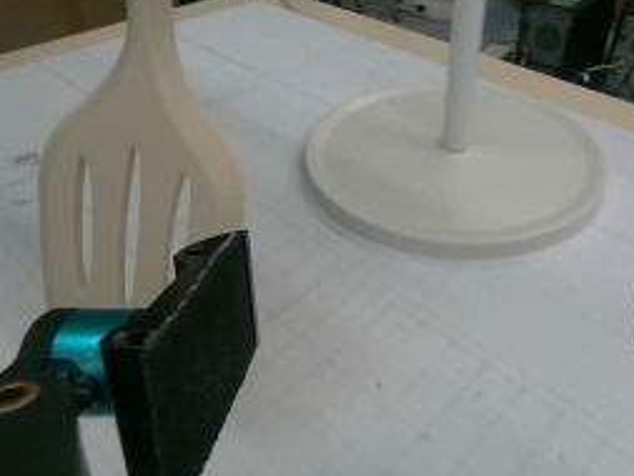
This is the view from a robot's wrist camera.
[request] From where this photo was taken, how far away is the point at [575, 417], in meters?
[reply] 0.222 meters
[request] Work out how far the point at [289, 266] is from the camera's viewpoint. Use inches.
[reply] 12.2 inches
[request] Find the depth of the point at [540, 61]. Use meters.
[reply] 1.632 meters
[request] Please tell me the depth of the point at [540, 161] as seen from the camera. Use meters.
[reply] 0.354 meters
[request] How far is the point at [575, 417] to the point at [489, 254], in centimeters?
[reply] 10.5 centimeters
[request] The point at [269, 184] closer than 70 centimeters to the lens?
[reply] yes
